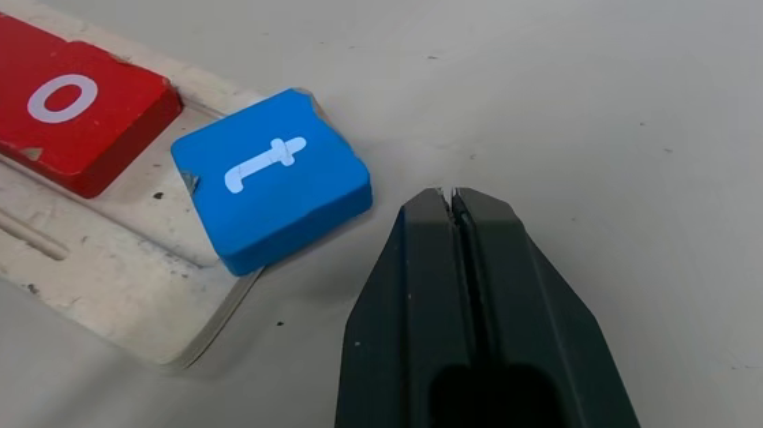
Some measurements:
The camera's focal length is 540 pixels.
Any idea how wide the blue block at x=277, y=179 is? Roughly is fine.
31 millimetres

